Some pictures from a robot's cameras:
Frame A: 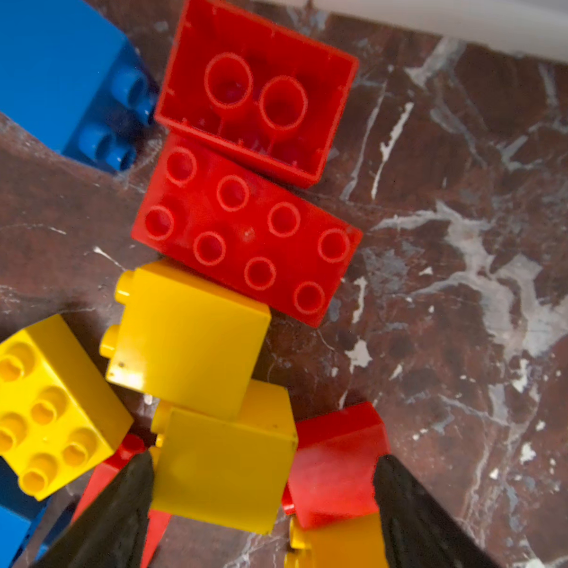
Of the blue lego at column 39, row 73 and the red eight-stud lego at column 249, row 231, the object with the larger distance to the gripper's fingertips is the blue lego.
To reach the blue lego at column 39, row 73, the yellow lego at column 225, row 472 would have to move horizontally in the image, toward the left.
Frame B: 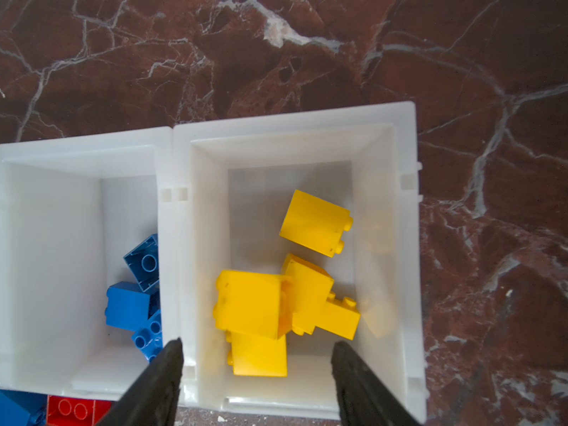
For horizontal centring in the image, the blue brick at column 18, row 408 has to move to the right.
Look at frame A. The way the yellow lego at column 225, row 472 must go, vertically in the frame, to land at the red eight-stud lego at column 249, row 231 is up.
